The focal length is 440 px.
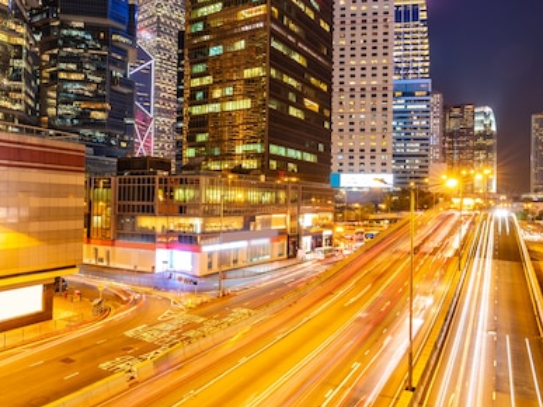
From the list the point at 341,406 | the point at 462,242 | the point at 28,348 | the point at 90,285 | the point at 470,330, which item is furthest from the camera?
the point at 462,242

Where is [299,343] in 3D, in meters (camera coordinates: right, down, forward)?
(2.01, 10.69, 33.89)

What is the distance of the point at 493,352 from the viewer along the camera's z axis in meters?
34.3

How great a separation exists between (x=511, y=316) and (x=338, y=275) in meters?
19.9

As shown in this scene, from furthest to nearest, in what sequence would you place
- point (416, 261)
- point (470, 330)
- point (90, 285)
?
point (416, 261), point (90, 285), point (470, 330)

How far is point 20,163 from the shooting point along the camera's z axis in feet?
119

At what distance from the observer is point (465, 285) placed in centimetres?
5555

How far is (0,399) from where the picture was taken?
23.1 meters

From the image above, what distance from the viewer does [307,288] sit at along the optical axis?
163 feet

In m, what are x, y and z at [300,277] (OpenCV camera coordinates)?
(4.18, 11.13, 66.81)

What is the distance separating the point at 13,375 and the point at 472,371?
98.0 ft

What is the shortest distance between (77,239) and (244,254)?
3795cm

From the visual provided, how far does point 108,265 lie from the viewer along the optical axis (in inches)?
2736

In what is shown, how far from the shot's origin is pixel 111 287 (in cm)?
5609

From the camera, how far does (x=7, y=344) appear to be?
104ft

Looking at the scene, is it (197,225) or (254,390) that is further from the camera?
(197,225)

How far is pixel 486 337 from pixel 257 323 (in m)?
18.9

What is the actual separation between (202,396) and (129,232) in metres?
49.4

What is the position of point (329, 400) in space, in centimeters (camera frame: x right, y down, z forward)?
(306, 1084, 2452)

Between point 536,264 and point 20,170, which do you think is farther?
point 536,264

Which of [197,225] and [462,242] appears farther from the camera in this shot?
[462,242]

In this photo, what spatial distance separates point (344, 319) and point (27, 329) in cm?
2805

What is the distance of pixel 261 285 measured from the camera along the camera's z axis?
60045 mm
